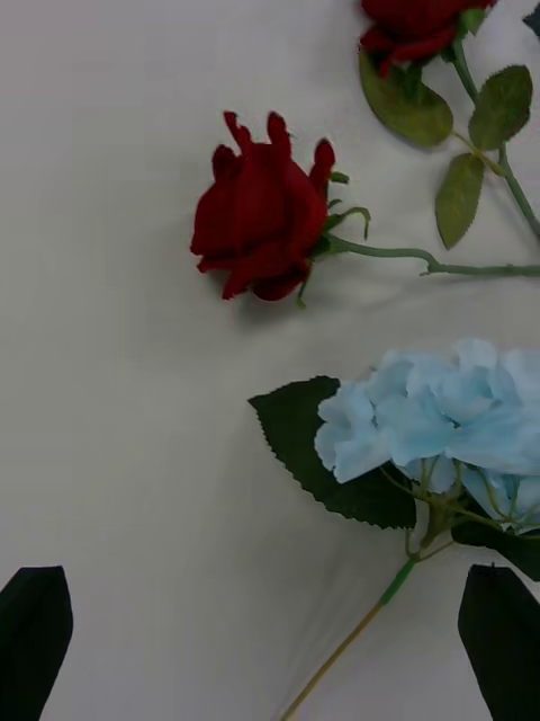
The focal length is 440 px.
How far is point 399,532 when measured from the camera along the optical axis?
0.876 ft

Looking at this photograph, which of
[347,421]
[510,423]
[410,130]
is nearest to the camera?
[510,423]

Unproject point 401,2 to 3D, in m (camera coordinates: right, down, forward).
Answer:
(0.072, -0.194, 0.237)

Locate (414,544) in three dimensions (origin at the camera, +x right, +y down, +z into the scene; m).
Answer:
(0.090, 0.112, 0.268)

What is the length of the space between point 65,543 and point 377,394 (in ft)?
0.594

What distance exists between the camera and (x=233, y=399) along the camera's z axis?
9.96 inches

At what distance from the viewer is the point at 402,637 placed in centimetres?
26.4

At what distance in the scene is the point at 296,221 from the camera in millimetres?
198

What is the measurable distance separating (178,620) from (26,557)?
88 millimetres

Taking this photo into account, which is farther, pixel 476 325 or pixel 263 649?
pixel 476 325

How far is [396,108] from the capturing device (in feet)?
0.910

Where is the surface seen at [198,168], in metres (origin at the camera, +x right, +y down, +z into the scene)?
(-0.040, -0.112, 0.256)

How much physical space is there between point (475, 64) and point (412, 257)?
0.144 meters

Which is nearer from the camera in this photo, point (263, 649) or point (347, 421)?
point (347, 421)

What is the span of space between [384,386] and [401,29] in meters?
0.206

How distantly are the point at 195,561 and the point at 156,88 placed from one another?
27.2 cm

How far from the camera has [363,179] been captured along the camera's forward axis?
10.82 inches

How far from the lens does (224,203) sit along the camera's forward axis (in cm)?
19.3

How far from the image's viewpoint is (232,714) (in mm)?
244

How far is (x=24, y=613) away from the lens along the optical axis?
86 millimetres

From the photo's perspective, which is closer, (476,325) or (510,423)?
(510,423)

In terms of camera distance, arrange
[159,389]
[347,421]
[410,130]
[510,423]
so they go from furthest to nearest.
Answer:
[410,130] > [159,389] > [347,421] > [510,423]

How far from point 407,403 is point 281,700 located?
189mm
